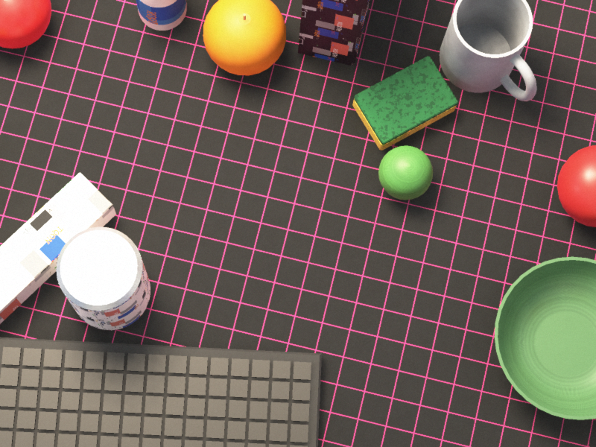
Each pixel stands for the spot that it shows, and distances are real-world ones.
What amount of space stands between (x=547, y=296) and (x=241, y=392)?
0.990 feet

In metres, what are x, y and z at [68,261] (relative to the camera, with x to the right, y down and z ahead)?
(-0.197, 0.033, 1.210)

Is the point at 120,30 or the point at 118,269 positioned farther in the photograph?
the point at 120,30

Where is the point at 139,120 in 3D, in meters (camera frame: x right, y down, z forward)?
(-0.153, -0.100, 1.357)

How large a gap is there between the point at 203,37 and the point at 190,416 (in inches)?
14.03

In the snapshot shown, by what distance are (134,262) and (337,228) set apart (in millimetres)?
221

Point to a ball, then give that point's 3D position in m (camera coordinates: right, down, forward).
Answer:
(405, 173), at (0.100, -0.047, 1.301)

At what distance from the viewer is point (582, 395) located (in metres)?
1.296

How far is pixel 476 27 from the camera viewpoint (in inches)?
54.62

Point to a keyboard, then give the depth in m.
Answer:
[155,395], 1.280 m

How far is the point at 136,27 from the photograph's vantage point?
138.0 cm

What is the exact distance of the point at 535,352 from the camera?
131.1 cm

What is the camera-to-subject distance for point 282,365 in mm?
1288

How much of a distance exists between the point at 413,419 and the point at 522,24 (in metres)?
0.383

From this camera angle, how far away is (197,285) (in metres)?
1.320

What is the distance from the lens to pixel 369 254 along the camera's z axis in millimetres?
1333

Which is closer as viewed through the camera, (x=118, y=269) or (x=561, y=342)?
(x=118, y=269)

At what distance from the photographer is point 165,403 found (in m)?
1.279

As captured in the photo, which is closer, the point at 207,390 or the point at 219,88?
the point at 207,390
